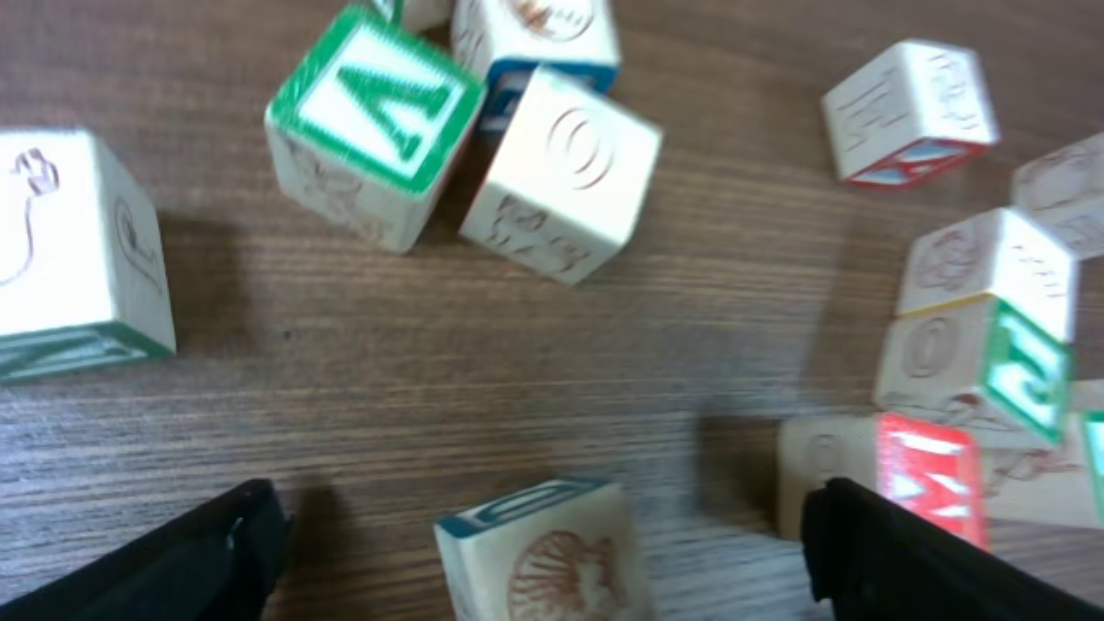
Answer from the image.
Prompt: If tape were laid horizontally from the left edge of the picture, which would it reach using less tape, the horse cube at column 906, row 111 or the blue-faced cube at column 514, row 35?
Response: the blue-faced cube

Prompt: If the blue-faced cube at column 514, row 35 were in the middle of the frame, which direction, left or right, would the camera turn to put the horse cube at column 906, row 111 there instead?
Response: right

Prompt: When handing tools across in bottom-to-top image order, which of the pale cube at column 554, row 214 or the blue-faced cube at column 514, row 35 passes over first?
Response: the pale cube

